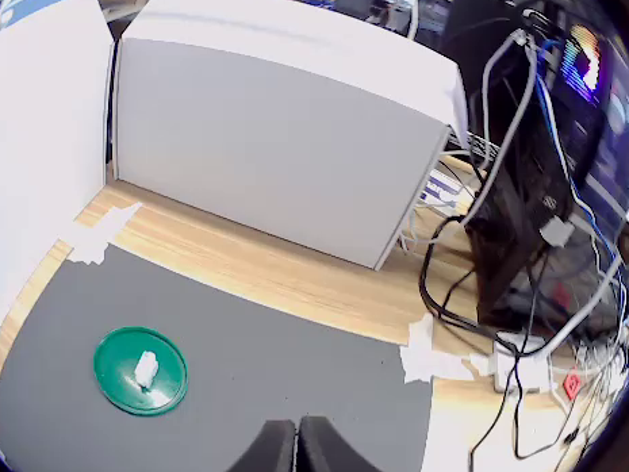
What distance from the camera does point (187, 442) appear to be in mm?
230

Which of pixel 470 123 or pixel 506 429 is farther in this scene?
pixel 470 123

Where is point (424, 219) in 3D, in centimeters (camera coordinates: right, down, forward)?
(15.6, -2.2, 52.7)

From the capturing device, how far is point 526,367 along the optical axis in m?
0.34

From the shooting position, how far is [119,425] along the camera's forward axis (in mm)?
218

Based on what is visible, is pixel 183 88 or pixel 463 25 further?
pixel 463 25

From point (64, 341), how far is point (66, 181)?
171 mm

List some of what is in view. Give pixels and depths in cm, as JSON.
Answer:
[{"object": "lid", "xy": [117, 372], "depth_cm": 25.2}]

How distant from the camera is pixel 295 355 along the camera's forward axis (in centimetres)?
32.3

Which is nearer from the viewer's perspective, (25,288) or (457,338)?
(25,288)

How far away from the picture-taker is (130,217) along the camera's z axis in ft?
1.27

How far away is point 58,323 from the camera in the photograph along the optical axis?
0.856ft

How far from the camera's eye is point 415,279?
43.5cm

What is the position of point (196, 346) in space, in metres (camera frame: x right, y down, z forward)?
(-0.098, 0.096, 0.301)

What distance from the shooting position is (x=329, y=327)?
0.35 m

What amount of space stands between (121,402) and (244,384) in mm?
110

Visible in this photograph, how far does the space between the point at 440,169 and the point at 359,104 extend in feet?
1.30

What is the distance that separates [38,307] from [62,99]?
0.20m
